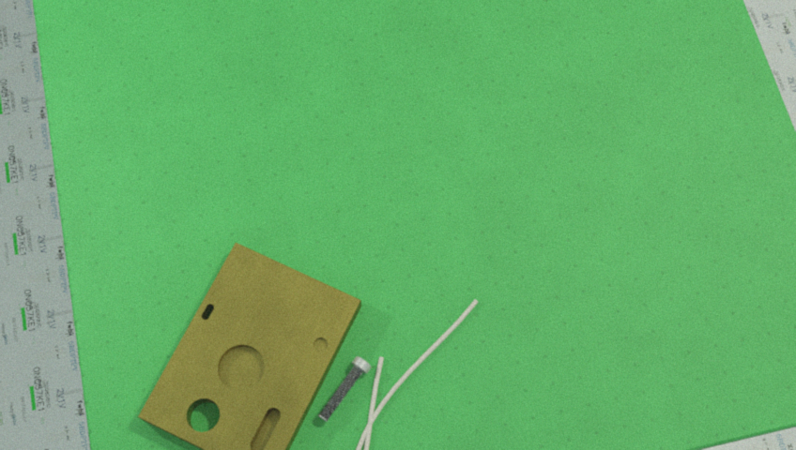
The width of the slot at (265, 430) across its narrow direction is 15 millimetres.
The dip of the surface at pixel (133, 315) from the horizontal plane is 0°.
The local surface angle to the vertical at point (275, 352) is 90°.
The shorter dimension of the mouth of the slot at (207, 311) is 8 millimetres.
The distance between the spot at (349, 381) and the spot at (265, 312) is 108 millimetres.
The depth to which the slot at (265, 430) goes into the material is 18 millimetres.
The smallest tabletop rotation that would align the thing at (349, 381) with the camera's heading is 35°.
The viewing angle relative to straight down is 20°.
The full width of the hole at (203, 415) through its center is 33 millimetres.
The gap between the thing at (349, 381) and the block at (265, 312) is 11 millimetres.
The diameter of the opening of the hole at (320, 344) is 14 millimetres.
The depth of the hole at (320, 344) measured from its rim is 5 millimetres.
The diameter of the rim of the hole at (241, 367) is 46 millimetres.
